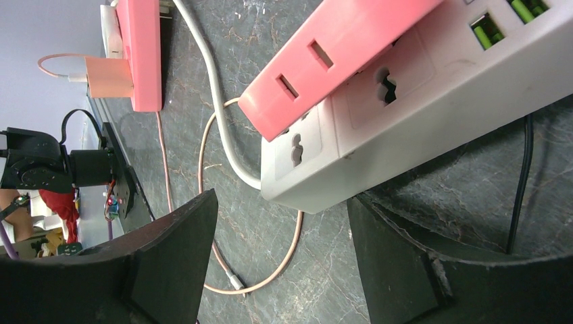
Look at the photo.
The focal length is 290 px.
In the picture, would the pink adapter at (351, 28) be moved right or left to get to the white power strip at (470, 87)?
right
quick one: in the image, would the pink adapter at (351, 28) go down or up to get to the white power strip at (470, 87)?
down
